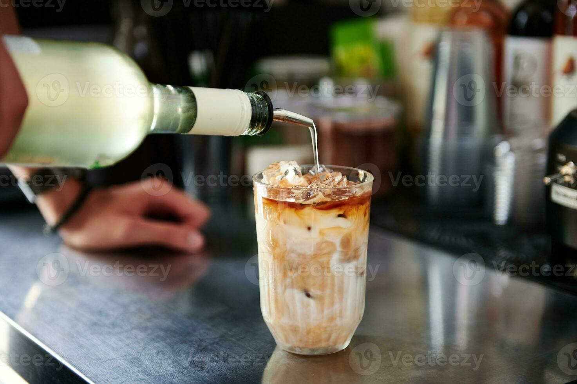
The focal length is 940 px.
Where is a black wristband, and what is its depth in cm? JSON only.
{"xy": [69, 211], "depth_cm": 87.5}
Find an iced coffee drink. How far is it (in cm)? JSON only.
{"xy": [312, 253], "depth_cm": 64.9}
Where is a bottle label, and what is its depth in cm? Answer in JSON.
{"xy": [527, 84], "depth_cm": 91.1}
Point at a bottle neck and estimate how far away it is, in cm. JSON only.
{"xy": [208, 111], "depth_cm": 61.9}
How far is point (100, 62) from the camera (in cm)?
62.4
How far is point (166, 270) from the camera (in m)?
0.827
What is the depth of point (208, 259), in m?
0.849
